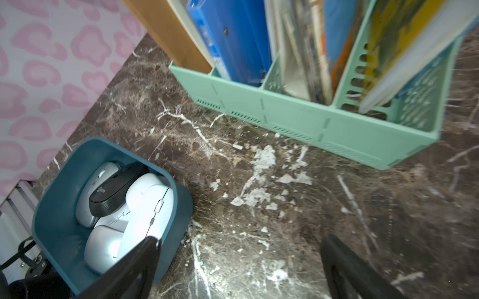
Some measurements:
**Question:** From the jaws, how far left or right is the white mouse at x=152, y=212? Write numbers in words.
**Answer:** eleven centimetres to the left

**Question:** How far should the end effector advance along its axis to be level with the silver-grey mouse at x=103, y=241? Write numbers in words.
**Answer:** nine centimetres

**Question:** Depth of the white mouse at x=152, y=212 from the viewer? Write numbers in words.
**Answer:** twenty-two centimetres

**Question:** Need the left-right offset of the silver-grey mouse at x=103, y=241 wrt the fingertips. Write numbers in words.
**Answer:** nineteen centimetres to the left

